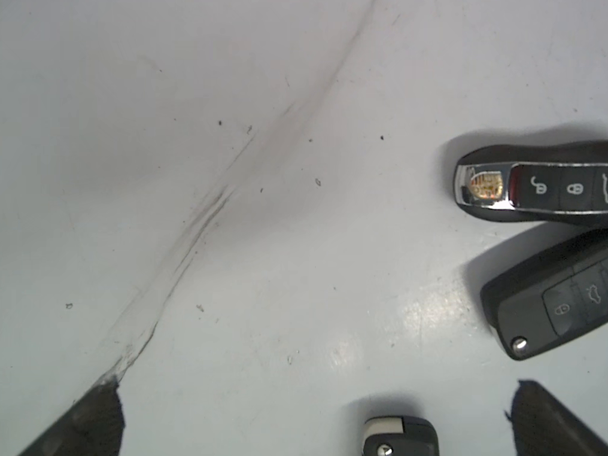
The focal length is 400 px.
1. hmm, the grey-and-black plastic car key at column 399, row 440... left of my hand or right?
Should be right.
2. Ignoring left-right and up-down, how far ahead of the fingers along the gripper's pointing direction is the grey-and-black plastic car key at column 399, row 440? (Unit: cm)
4.0 centimeters ahead.
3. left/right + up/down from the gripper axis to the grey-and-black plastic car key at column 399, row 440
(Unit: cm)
The gripper should go 3.9 centimeters to the right and 8.2 centimeters down.
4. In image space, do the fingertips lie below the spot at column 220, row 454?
No.
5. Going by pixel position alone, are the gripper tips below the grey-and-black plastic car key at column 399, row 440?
No.
